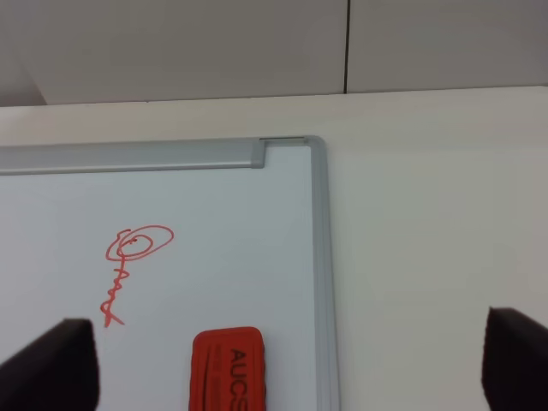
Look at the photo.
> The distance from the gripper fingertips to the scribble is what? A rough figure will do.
Around 41 centimeters to the scribble.
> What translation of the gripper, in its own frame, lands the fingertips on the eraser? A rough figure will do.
To get to the eraser: 3 centimeters to the left, 19 centimeters down and 22 centimeters forward.
